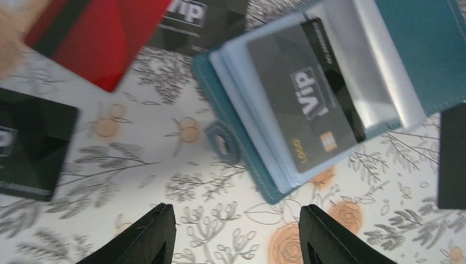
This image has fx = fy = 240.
In the actual world, the red card at (91,34) is how far from the black VIP card at (292,54)? No need to be exact. Don't use digits.
One hundred eighteen millimetres.

Next: overall length of the black VIP card at (292,54). No need to be exact. Don't use digits.
Eighty-four millimetres.

